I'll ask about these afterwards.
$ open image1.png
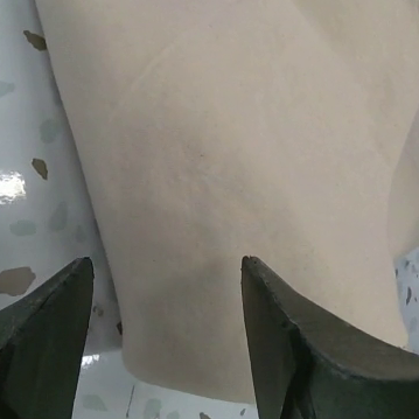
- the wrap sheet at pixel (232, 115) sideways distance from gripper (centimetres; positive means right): +2.6
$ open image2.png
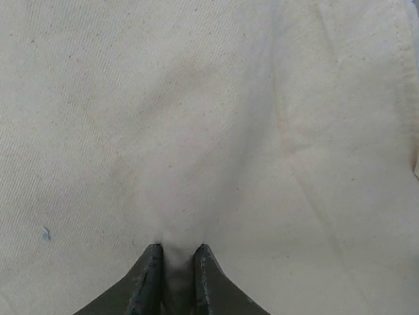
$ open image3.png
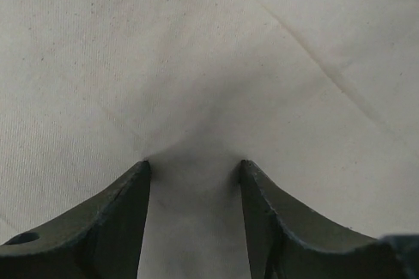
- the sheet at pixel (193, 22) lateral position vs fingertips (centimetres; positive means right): -0.1
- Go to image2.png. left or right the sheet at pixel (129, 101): left
